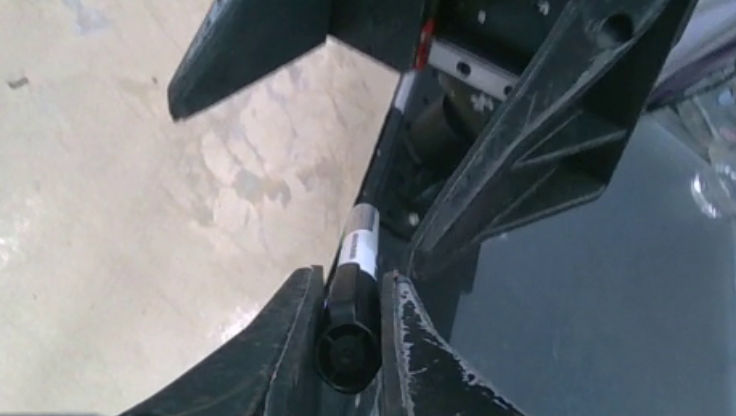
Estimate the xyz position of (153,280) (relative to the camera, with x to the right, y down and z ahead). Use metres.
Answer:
(-0.140, 0.047, 0.458)

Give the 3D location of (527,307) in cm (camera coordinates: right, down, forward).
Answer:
(14.7, 9.0, 63.1)

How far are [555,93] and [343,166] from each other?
0.418 meters

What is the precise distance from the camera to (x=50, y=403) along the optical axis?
0.398 m

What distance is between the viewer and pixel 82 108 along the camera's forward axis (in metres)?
0.479

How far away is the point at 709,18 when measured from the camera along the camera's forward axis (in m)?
0.765

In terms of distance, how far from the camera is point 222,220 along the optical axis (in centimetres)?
50.3

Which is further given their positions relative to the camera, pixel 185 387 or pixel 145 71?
pixel 145 71

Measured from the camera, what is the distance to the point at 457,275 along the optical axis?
59.8 centimetres

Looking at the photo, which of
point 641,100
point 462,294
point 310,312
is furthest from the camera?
point 462,294

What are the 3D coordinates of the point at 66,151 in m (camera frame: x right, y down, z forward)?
(-0.199, -0.038, 0.460)

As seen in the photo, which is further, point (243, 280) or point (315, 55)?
point (315, 55)

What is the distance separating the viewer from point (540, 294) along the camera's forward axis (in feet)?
2.123

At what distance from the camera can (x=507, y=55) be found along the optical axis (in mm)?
231

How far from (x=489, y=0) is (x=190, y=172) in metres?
0.331

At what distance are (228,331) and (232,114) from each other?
17.3 centimetres

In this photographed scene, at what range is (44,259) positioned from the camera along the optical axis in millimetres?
427

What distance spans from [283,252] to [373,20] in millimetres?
302

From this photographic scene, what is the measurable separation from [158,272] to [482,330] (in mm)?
275

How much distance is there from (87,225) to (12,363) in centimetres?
9.5

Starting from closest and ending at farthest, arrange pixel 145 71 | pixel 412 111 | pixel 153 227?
1. pixel 153 227
2. pixel 145 71
3. pixel 412 111

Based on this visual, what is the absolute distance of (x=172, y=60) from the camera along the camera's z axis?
1.759 feet

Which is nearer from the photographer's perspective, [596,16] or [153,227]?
[596,16]
